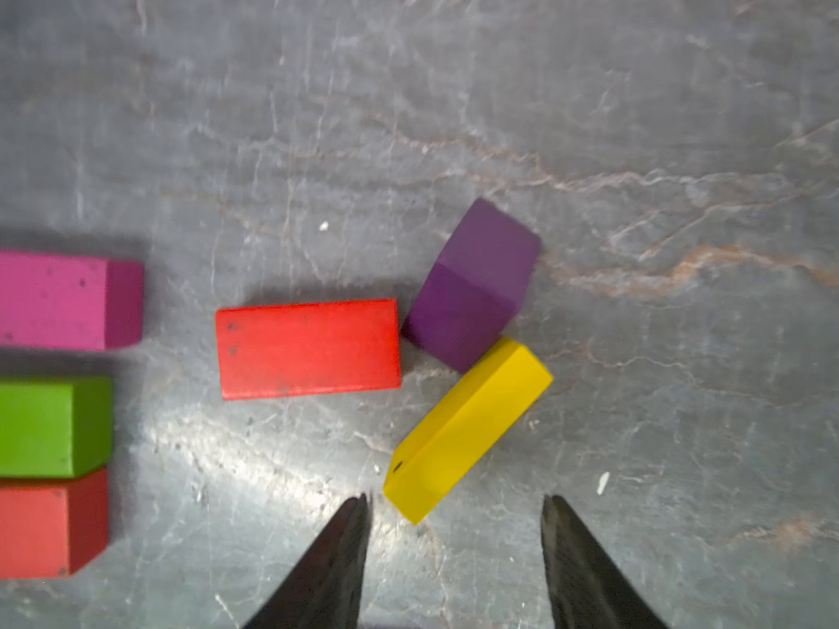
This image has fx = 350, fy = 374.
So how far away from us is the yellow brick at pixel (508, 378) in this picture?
about 0.109 m
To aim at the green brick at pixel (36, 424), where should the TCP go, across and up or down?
0.137 m left, then 0.006 m up
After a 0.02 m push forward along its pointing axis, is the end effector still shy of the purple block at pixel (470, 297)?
yes
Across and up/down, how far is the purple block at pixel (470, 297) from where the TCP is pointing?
0.004 m right, then 0.042 m up
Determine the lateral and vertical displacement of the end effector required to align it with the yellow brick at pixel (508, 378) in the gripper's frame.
0.016 m right, then 0.022 m up
